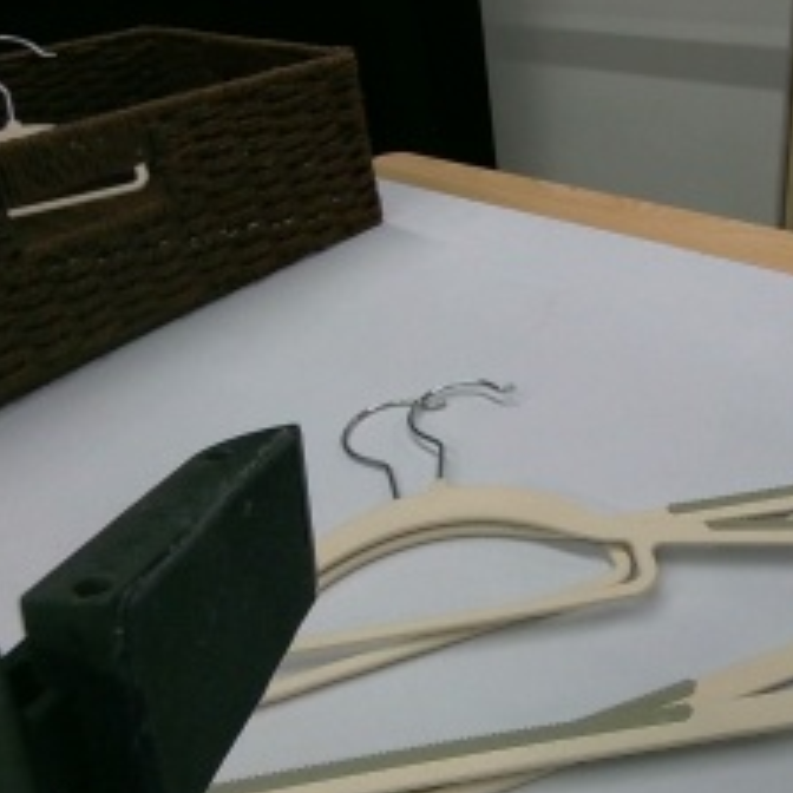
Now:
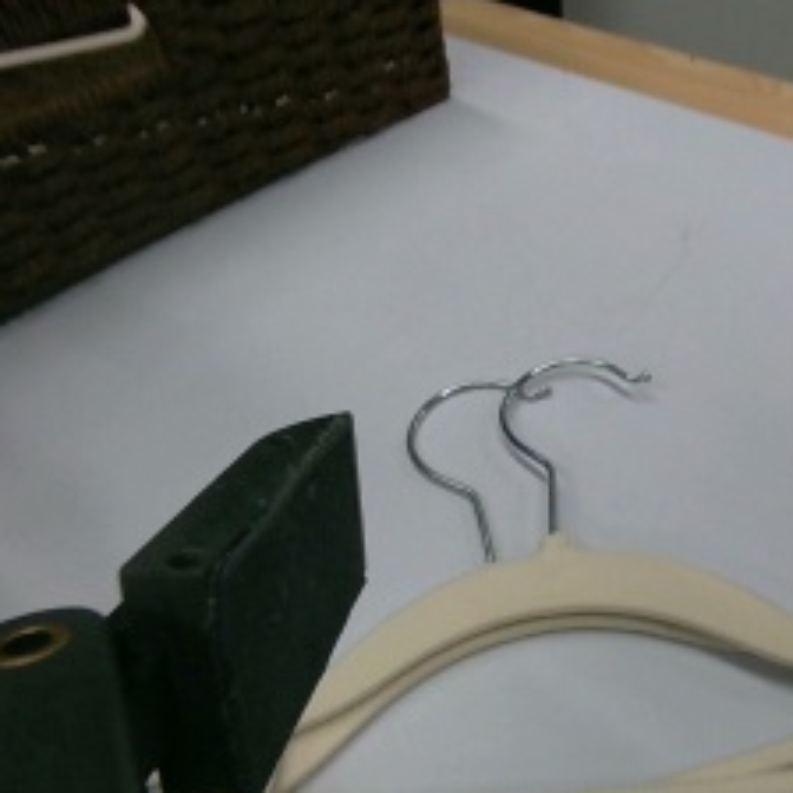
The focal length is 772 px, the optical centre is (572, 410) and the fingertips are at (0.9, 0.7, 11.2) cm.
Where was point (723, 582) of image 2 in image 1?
[553, 499]
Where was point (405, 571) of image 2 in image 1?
[337, 511]
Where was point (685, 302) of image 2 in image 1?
[547, 343]
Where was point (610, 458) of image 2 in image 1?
[488, 439]
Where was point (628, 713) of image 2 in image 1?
[483, 577]
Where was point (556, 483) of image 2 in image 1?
[445, 456]
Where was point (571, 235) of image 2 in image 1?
[468, 307]
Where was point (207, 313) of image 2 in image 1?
[195, 372]
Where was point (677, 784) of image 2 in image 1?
[511, 610]
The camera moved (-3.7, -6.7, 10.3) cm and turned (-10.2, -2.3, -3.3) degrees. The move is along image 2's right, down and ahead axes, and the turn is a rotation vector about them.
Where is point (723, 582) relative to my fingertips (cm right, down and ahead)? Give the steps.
In image 1: (553, 499)
Lens distortion: small
Corrected for the turn = (553, 499) rotated by (10.2, 2.3, 3.3) degrees = (583, 361)
Parallax in y = 361 - 582 = -221 px
Pixels from centre = 361 - 410 = -49 px
Depth = (focal length * move down - pixels from centre * move ahead) / parallax = (772 * (-6.7) - (-49) * 10.3) / (-221) = (-5172.4 - (-504.7)) / (-221) = -4667.7 / (-221) = 21.1 cm
Right of the camera = (x - centre x) * depth / focal length = (723 - 572) * 21.1 / 772 = 4.1 cm
Down from the camera = (y - centre y) * depth / focal length = (582 - 410) * 21.1 / 772 = 4.7 cm
From the fingertips = (right, down, depth) - fingertips = (4.1, 4.7, 21.1) - (0.9, 0.7, 11.2) = (3.2, 4.0, 9.9) cm
Between the fingers? no
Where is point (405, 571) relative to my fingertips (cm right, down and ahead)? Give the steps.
In image 1: (337, 511)
Lens distortion: small
Corrected for the turn = (337, 511) rotated by (10.2, 2.3, 3.3) degrees = (370, 360)
Parallax in y = 360 - 571 = -211 px
Pixels from centre = 360 - 410 = -50 px
Depth = (focal length * move down - pixels from centre * move ahead) / parallax = (772 * (-6.7) - (-50) * 10.3) / (-211) = (-5172.4 - (-515)) / (-211) = -4657.4 / (-211) = 22.1 cm
Right of the camera = (x - centre x) * depth / focal length = (405 - 572) * 22.1 / 772 = -4.8 cm
Down from the camera = (y - centre y) * depth / focal length = (571 - 410) * 22.1 / 772 = 4.6 cm
From the fingertips = (right, down, depth) - fingertips = (-4.8, 4.6, 22.1) - (0.9, 0.7, 11.2) = (-5.7, 3.9, 10.9) cm
Between the fingers? no
